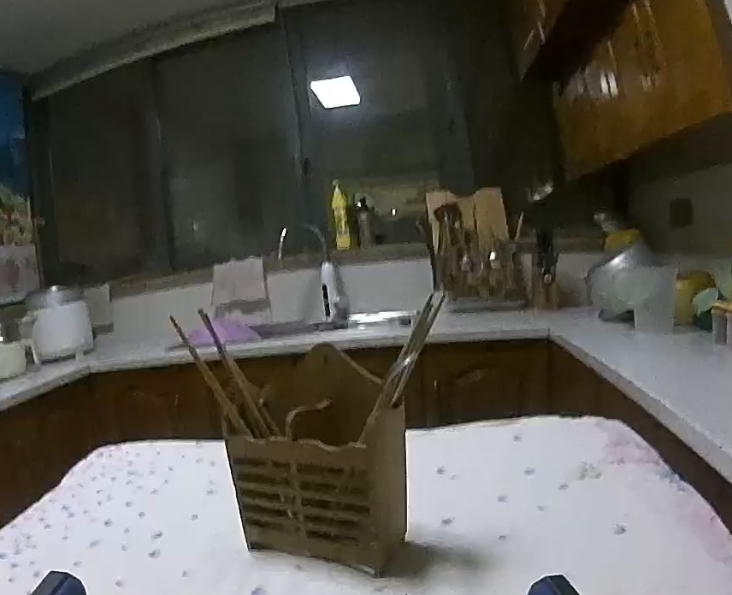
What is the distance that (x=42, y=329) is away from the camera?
5.537 ft

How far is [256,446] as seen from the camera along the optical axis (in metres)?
0.430

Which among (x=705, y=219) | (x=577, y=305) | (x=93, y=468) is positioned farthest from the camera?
(x=577, y=305)

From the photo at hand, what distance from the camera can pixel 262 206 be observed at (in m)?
2.191

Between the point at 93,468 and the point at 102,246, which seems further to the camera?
the point at 102,246

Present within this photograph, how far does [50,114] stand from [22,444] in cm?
189.2

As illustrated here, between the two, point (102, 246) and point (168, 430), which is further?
point (102, 246)

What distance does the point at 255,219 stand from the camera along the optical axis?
2195 mm

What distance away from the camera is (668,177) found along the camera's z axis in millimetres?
1590

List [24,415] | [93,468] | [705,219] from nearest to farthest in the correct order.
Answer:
[93,468], [24,415], [705,219]

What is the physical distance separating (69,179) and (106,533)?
232.5 cm

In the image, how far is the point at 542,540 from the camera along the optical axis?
41.5cm

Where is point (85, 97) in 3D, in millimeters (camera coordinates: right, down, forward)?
(-1337, -1090, 2259)

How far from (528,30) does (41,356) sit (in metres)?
2.106

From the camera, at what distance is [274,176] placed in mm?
2183

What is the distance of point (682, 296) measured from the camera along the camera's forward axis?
121.7 cm

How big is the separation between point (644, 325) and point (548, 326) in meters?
0.276

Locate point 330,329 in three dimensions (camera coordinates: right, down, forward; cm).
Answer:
(-11.7, 10.7, 174.9)

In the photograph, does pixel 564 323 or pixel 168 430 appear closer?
pixel 564 323

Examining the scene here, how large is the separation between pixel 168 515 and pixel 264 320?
5.023ft

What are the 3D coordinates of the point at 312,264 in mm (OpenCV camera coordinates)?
(-199, -127, 2001)

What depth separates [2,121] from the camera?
79.26 inches

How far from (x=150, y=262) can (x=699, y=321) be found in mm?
2132
